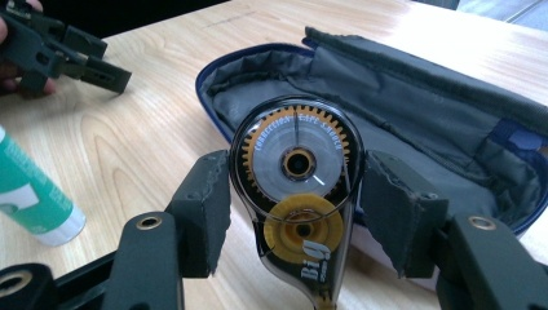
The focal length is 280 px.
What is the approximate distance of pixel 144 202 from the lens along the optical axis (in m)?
0.18

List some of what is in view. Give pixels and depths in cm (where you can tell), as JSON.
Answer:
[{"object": "clear correction tape dispenser", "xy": [296, 194]}, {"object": "open dark pencil case", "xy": [414, 110], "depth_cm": 19.4}]

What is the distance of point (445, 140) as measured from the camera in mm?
184

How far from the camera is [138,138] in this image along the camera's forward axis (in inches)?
9.05

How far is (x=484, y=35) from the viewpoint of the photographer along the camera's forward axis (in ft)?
1.10

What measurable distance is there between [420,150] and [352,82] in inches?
3.02

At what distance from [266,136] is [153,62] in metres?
0.29

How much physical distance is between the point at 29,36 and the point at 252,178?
233 millimetres

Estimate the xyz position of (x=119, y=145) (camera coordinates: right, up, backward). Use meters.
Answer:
(-0.124, 0.008, -0.225)

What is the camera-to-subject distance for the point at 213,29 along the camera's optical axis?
386mm

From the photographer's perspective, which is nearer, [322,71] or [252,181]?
[252,181]

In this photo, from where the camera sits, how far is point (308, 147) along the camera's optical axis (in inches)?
3.68

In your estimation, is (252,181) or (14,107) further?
(14,107)

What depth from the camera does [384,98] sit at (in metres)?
0.21

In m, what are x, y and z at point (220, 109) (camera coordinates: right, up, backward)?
(-0.041, 0.036, -0.220)

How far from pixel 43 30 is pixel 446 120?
0.36 meters

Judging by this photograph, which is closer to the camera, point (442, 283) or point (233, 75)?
point (442, 283)

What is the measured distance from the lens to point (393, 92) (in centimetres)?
20.3
